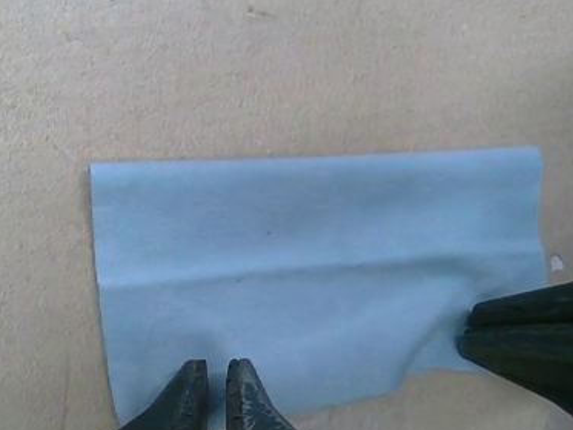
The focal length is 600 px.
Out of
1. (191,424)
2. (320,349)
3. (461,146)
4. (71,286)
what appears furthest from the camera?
(461,146)

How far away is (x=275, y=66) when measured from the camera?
6.45 inches

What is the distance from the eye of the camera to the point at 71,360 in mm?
138

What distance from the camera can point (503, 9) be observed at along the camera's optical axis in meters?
0.20

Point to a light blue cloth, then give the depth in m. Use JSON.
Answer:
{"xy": [304, 267], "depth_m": 0.163}

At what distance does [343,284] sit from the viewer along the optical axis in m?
0.17

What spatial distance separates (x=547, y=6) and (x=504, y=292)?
0.306 ft

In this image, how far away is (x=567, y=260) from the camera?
7.99 inches

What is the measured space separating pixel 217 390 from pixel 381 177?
76mm

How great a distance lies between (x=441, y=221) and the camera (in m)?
0.18

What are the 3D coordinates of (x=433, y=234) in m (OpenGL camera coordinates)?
(0.044, -0.006, -0.181)

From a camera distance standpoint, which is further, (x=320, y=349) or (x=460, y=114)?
(x=460, y=114)

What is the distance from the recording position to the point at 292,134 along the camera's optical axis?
0.17m

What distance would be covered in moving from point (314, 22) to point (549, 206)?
0.10 metres

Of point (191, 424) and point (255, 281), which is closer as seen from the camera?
point (191, 424)

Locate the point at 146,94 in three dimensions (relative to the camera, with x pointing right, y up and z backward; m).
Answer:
(-0.035, 0.030, -0.149)

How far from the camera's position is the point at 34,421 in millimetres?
134
